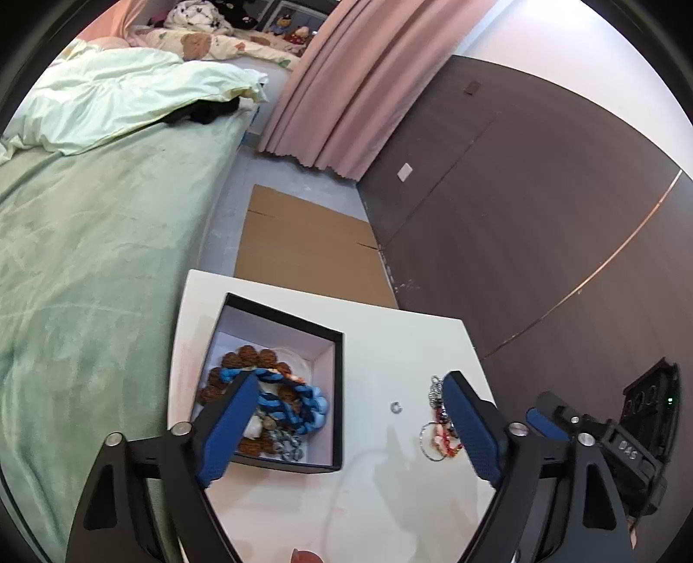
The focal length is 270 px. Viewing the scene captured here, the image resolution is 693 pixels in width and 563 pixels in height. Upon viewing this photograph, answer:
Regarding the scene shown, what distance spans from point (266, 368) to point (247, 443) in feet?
0.231

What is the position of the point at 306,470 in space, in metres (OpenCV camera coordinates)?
(-0.031, 0.123, 0.165)

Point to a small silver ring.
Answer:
(395, 407)

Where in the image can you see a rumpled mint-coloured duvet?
(113, 100)

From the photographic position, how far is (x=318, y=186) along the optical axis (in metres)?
1.504

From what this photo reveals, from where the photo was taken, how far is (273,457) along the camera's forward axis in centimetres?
17.4

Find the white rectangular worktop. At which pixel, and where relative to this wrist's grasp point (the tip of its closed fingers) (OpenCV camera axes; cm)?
(390, 347), offset (5.5, 2.5, 21.0)

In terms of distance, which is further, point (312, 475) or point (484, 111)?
point (484, 111)

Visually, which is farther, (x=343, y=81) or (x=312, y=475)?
(x=343, y=81)

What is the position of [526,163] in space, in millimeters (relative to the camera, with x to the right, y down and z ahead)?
(626, -486, 688)

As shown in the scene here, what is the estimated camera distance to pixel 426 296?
40.87 inches

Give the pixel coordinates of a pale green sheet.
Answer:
[87,269]

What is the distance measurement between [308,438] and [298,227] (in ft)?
3.510

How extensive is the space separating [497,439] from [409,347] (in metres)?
0.297

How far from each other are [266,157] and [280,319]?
1569 mm

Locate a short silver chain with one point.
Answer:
[290,448]

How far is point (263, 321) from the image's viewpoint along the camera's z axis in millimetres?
214

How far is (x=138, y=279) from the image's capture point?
0.682 feet

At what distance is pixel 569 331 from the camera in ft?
1.738

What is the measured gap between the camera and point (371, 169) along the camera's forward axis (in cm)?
161.1

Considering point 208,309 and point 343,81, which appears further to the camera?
point 343,81

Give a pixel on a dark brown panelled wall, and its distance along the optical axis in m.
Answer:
[542,195], 0.641 m

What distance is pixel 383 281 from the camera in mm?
1228
